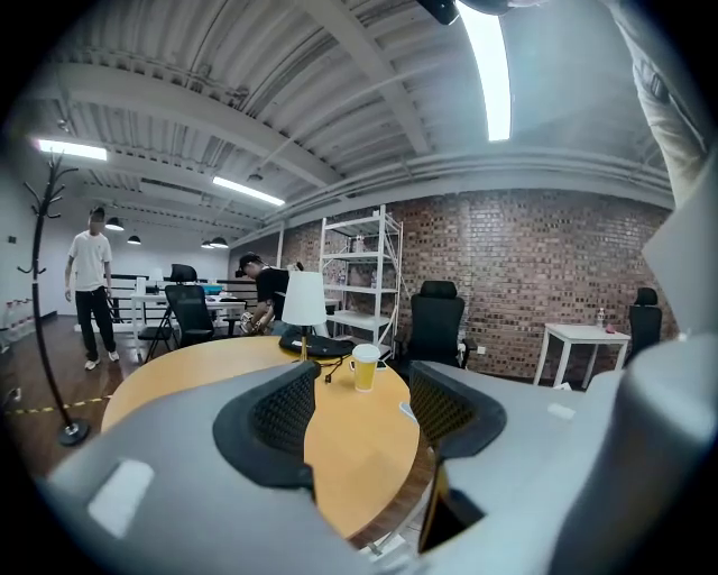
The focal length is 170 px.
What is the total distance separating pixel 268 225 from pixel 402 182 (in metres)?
3.748

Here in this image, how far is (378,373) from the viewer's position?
0.611 metres

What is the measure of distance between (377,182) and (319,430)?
2651mm

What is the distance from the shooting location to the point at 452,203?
6.251ft

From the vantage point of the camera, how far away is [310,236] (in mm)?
3405

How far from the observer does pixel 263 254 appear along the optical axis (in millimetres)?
4481

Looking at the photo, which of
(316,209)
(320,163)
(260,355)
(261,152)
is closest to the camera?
(260,355)

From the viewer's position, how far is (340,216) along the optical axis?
2.970 m

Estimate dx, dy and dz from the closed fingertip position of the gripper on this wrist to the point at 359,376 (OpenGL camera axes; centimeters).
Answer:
(-1.3, -23.7, -37.3)

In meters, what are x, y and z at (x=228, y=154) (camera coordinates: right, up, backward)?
(-2.046, 1.985, -1.809)

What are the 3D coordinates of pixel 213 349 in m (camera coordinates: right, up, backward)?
(-0.682, -0.309, -0.604)

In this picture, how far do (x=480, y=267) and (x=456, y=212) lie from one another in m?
0.756

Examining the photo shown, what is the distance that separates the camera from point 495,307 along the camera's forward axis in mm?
1626

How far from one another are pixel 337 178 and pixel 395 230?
1.404 meters

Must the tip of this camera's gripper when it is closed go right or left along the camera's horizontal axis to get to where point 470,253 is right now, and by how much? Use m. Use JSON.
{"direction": "right", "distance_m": 1.299}

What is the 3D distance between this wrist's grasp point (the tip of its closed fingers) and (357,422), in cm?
38.1

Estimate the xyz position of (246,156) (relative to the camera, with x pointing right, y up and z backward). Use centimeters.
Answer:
(-178.7, 196.8, -195.3)

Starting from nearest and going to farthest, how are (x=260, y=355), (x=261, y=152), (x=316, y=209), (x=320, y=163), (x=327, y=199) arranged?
(x=260, y=355), (x=261, y=152), (x=320, y=163), (x=327, y=199), (x=316, y=209)

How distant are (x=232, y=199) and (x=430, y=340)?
415.0 cm

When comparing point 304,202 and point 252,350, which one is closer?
point 252,350

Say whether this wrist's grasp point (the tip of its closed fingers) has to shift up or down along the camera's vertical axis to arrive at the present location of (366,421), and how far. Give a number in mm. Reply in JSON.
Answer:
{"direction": "down", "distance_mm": 297}

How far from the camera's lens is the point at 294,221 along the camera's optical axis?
12.273ft

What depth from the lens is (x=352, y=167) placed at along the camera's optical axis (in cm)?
242.3

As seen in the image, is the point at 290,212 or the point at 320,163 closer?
the point at 320,163

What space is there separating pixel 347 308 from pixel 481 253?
6.906ft

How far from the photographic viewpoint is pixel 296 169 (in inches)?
77.71

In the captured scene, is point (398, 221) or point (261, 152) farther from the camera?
point (398, 221)
